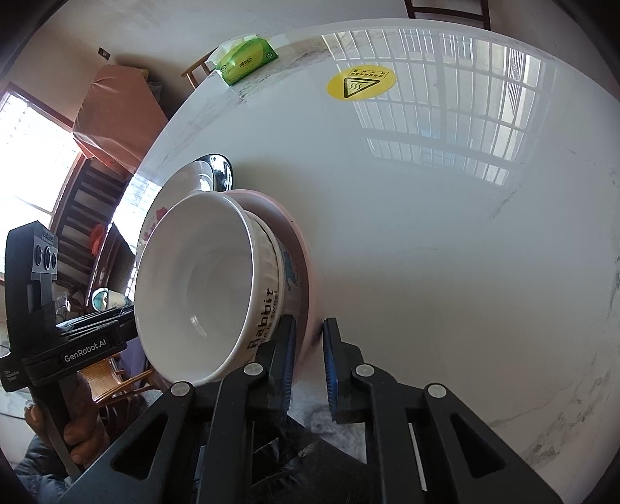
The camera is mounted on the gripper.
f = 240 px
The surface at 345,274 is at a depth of 7.3 in.
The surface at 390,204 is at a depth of 7.3 in.
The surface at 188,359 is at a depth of 5.7 in.
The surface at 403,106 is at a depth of 8.2 in.
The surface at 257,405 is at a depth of 2.7 in.
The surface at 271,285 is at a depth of 4.5 in.
